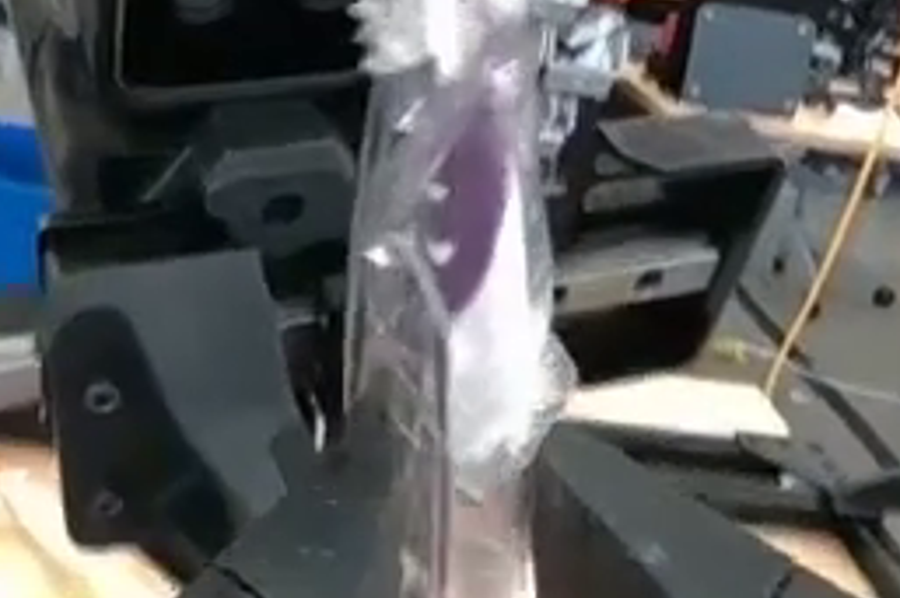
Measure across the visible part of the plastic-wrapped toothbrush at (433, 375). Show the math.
Real size ≈ 2.1 cm
Edges: (351, 377), (565, 372)
Apparent size = √((565 − 351)² + (377 − 372)²) = 214 px
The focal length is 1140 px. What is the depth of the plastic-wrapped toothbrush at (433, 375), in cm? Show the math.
Depth = focal length × real size ÷ apparent size = 1140 × 2.1 ÷ 214 = 11.2 cm
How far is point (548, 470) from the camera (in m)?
0.099
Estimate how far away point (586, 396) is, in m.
0.747
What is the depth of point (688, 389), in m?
0.785
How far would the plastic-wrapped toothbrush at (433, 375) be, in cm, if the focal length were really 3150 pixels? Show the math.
Depth = focal length × real size ÷ apparent size = 3150 × 2.1 ÷ 214 = 30.9 cm
